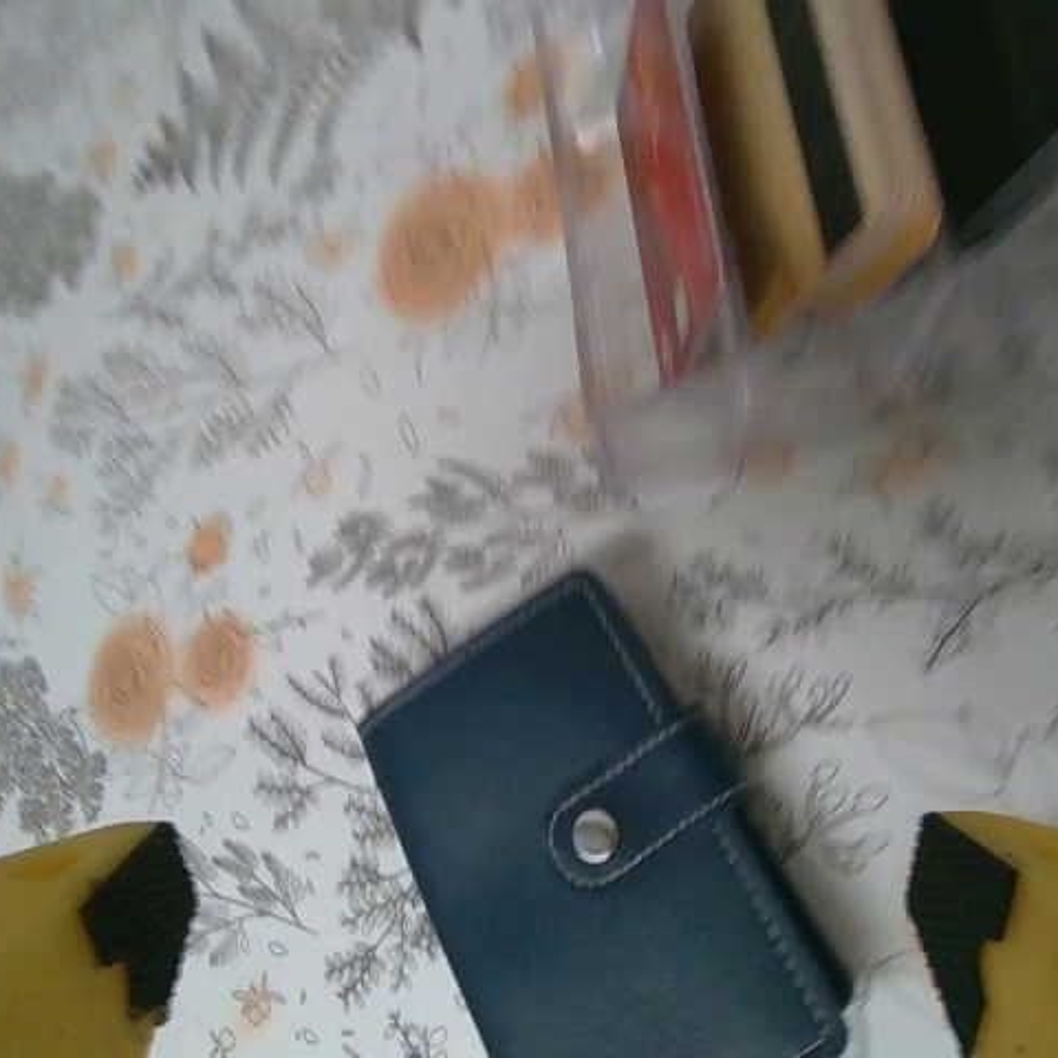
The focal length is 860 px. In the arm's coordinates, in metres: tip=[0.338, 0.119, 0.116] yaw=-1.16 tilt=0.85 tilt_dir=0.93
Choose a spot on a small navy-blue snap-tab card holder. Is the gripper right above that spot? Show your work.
Small navy-blue snap-tab card holder: at (602, 871)
Spot straight below the gripper: (786, 811)
Offset right in the picture ≈ -0.032 m
Offset up in the picture ≈ -0.011 m
Picture right, in the arm's axes = (cos(yaw), sin(yaw)) = (cos(-1.16), sin(-1.16)) = (0.399, -0.917)
Picture up, in the arm's axes = (-sin(yaw), cos(yaw)) = (0.917, 0.399)
Move = offset right · picture right + offset up · picture up = -0.032 · (0.399, -0.917) + (-0.011) · (0.917, 0.399) = (-0.023, 0.025) m
New position = tip + move = (0.338, 0.119) + (-0.023, 0.025) = (0.315, 0.144) m
Length of the move = √((-0.023)² + 0.025²) = 0.034 m
Lined up (within 0.02 m)? 0.034 ≥ 0.02, so no
